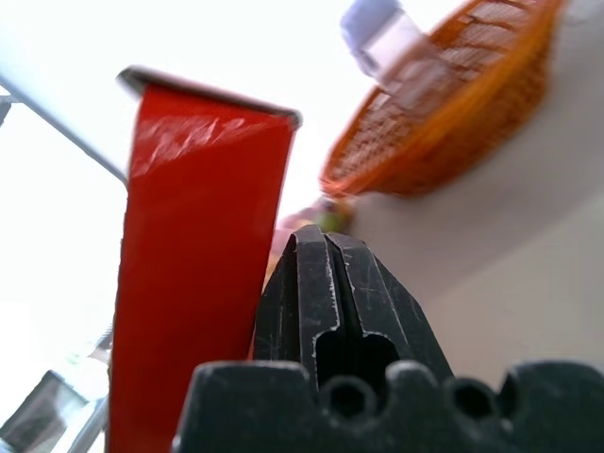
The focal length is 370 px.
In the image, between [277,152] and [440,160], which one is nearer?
[277,152]

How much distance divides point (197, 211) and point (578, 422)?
0.071m

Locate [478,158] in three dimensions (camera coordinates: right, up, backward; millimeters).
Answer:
(138, 52, -287)

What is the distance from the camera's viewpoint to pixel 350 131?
0.493 metres

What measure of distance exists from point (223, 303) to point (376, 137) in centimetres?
40.4

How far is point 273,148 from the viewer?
81 millimetres

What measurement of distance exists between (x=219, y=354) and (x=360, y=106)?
0.458 m

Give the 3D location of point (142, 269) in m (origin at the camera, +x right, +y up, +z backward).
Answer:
(-0.033, -0.009, -0.078)

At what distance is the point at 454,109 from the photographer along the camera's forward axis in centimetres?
23.8

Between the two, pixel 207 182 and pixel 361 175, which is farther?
pixel 361 175

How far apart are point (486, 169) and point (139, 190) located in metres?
0.278

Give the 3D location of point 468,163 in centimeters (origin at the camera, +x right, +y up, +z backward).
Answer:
(13.2, 4.8, -29.1)

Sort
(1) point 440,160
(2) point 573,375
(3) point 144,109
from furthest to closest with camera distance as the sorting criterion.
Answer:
1. (1) point 440,160
2. (3) point 144,109
3. (2) point 573,375

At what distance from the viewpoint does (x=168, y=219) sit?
77 mm

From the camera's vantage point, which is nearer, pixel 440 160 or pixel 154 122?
pixel 154 122

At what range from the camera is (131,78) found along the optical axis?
3.04 inches

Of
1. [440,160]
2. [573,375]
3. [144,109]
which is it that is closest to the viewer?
[573,375]

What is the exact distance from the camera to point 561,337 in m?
0.160

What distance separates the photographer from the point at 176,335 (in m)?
0.081

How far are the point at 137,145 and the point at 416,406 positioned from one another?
0.068m

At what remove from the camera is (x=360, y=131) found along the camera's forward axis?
0.486 meters

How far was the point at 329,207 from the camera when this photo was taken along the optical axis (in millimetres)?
434

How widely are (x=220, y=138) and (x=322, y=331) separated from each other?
0.143 ft
